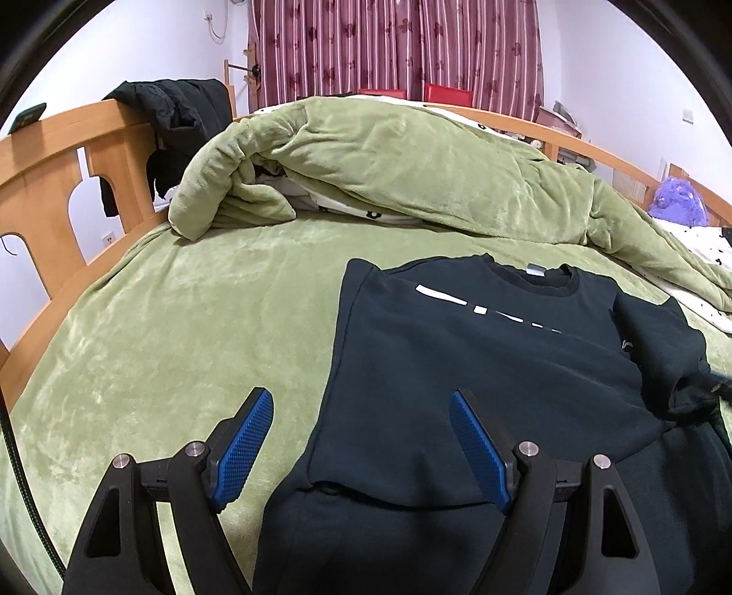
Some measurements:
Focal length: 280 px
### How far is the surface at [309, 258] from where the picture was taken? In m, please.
0.403 m

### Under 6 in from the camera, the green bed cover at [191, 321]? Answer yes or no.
no

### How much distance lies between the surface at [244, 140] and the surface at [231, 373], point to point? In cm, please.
40.4 cm

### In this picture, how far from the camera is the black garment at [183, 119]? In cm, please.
39.0 cm

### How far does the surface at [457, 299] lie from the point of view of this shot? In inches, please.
11.9 in

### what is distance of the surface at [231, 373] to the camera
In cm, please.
24.2 cm

